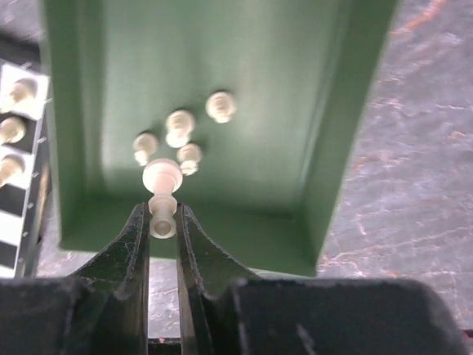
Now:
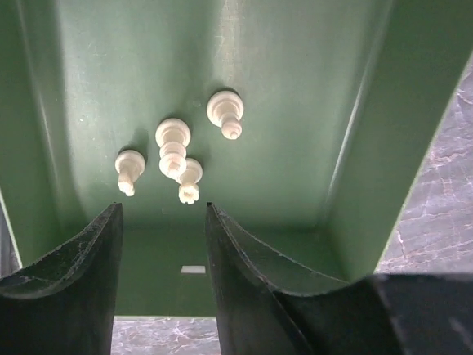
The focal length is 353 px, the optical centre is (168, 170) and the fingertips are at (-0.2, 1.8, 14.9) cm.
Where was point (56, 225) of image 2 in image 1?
[83, 189]
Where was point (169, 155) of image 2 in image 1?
[177, 138]
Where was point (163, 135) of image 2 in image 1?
[173, 123]
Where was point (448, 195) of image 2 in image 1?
[399, 193]
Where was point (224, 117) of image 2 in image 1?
[219, 107]
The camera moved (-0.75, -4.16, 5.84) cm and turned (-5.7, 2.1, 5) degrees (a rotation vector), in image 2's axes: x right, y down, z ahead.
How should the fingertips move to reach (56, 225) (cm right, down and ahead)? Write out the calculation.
In image 1: (83, 189)
Lens distortion: small
Corrected for the turn = (83, 189) rotated by (5.7, -2.1, -5) degrees = (70, 162)
Shift in y = 162 − 225 = -63 px
Pixels from centre = 162 − 170 = -8 px
Depth = (focal length × move down − pixels from centre × move ahead) / shift = (353 × (-4.16) − (-8) × 5.84) / (-63) = (-1468.48 − (-46.72)) / (-63) = -1421.76 / (-63) = 22.6 cm
Right of the camera = (x − centre x) × depth / focal length = (56 − 168) × 22.6 / 353 = -7.2 cm
Down from the camera = (y − centre y) × depth / focal length = (225 − 170) × 22.6 / 353 = 3.5 cm
From the fingertips = (right, down, depth) − fingertips = (-7.2, 3.5, 22.6) − (-0.2, 1.8, 14.9) = (-7.0, 1.7, 7.7) cm
Between the fingers? no
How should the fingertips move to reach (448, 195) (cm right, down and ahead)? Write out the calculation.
In image 1: (399, 193)
Lens distortion: small
Corrected for the turn = (399, 193) rotated by (5.7, -2.1, -5) degrees = (381, 139)
Shift in x = 381 − 448 = -67 px
Pixels from centre = 381 − 168 = 213 px
Depth = (focal length × move right − pixels from centre × move ahead) / shift = (353 × (-0.75) − 213 × 5.84) / (-67) = (-264.75 − 1243.92) / (-67) = -1508.67 / (-67) = 22.5 cm
Right of the camera ≈ 18.1 cm
Down from the camera ≈ 1.6 cm
From the fingertips = (right, down, depth) − fingertips = (18.1, 1.6, 22.5) − (-0.2, 1.8, 14.9) = (18.3, -0.2, 7.6) cm
Between the fingers? no
